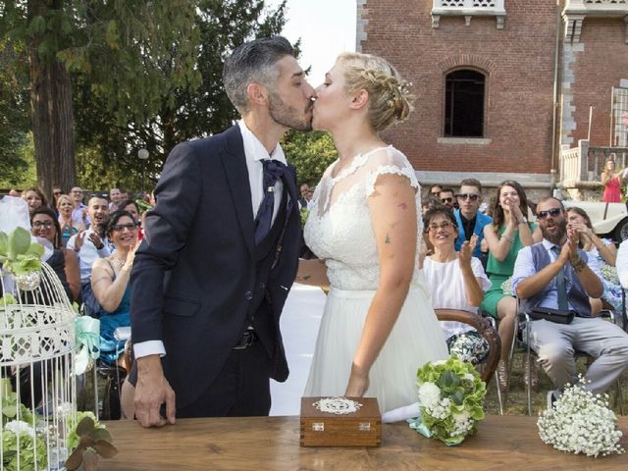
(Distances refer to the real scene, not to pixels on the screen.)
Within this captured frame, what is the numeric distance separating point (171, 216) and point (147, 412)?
63 centimetres

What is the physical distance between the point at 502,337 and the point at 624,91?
16.4m

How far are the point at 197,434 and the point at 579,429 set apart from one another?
3.64 ft

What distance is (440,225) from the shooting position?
224 inches

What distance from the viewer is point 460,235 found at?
7684 mm

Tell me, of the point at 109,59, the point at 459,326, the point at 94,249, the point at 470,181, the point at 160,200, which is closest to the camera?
the point at 160,200

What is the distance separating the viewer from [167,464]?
190 cm

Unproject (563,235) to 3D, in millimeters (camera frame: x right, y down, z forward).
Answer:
(1997, 4, 5656)

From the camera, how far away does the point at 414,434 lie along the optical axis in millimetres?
2154

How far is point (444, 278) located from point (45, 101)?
10.0 metres

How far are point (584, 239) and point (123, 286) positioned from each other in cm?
402

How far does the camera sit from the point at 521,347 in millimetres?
5965

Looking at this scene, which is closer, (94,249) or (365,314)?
(365,314)

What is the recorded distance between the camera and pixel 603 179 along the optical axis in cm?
1634

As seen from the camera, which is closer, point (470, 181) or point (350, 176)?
point (350, 176)

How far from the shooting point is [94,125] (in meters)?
29.5

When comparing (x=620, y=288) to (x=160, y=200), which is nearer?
(x=160, y=200)

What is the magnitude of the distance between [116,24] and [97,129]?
765 inches

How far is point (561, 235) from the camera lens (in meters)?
5.64

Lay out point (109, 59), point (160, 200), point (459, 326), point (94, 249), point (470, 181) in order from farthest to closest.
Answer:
point (109, 59) → point (470, 181) → point (94, 249) → point (459, 326) → point (160, 200)

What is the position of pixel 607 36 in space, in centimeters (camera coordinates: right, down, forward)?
(818, -553, 1969)

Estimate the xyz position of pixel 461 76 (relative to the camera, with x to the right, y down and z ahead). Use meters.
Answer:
(4.17, -4.50, 19.95)

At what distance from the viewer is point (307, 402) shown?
2143 millimetres
